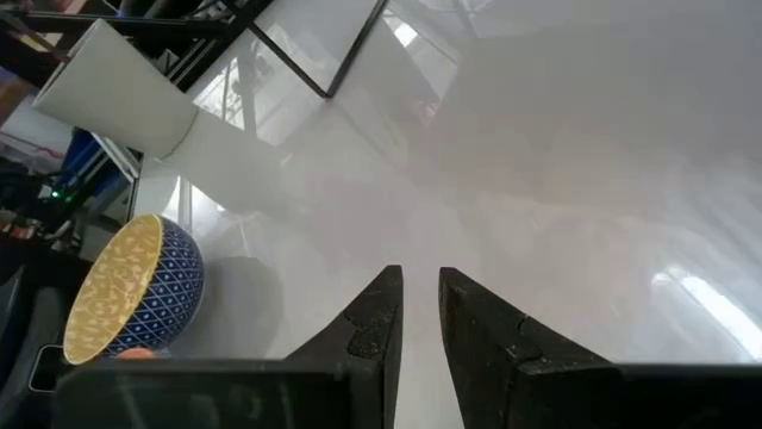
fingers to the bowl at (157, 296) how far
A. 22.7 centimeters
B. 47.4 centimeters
A.
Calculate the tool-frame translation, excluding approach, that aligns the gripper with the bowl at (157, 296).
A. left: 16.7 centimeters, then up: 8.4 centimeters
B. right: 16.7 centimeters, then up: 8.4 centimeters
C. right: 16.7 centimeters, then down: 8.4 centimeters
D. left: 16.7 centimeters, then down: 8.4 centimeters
D.
